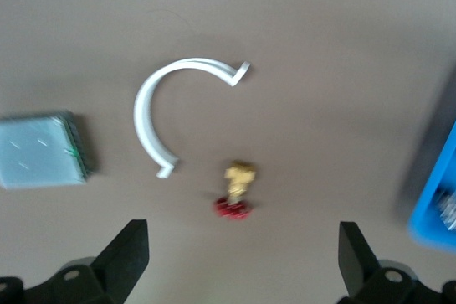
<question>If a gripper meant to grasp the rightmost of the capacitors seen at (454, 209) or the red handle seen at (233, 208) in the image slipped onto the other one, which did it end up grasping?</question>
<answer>The red handle</answer>
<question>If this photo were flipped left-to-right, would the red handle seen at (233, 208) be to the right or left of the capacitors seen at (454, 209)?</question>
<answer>Right</answer>
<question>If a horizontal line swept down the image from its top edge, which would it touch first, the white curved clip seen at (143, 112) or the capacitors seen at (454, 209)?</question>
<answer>The white curved clip</answer>
